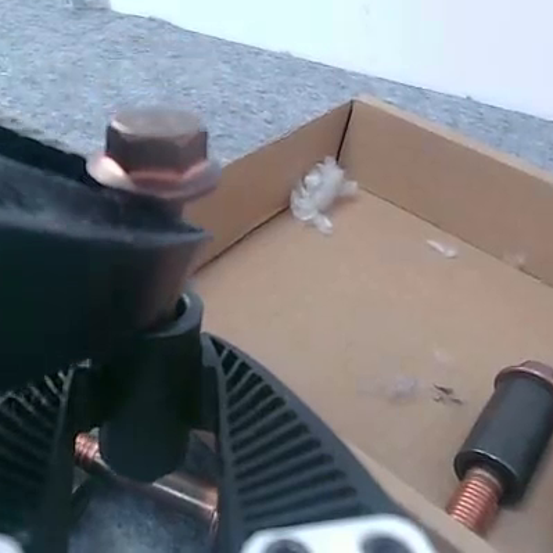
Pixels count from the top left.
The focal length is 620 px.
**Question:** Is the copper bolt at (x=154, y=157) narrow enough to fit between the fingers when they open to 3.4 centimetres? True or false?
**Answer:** true

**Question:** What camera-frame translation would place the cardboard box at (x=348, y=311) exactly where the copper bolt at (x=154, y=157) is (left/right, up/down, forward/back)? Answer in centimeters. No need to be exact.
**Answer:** left: 6 centimetres; up: 4 centimetres; back: 14 centimetres

